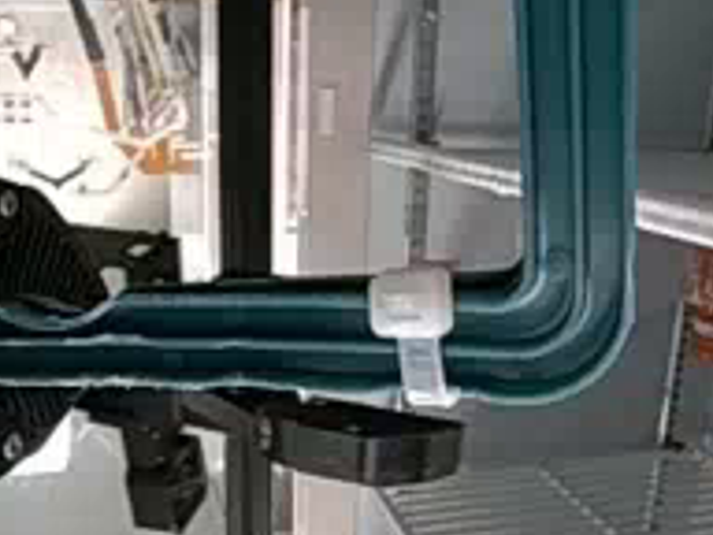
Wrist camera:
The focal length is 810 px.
Operator: Can you tell how far the spot at x=302, y=217 is from the camera?
Robot: Close to 62.0 centimeters.
Operator: Which one is closer up, the spot at x=711, y=250 or the spot at x=50, y=91?
Robot: The nearer one is the spot at x=711, y=250.
Operator: The spot at x=440, y=495 — depth?
Robot: The depth is 67.7 centimeters.
Operator: distance from camera to the spot at x=666, y=458?
Robot: The camera is 75.5 centimeters from the spot at x=666, y=458.
Operator: Let me know the depth of the spot at x=343, y=172.
Robot: 62.3 centimeters, roughly.
Operator: Does the gap between the lens and the spot at x=295, y=221 exceed 110 centimeters? Return a boolean.
Robot: false
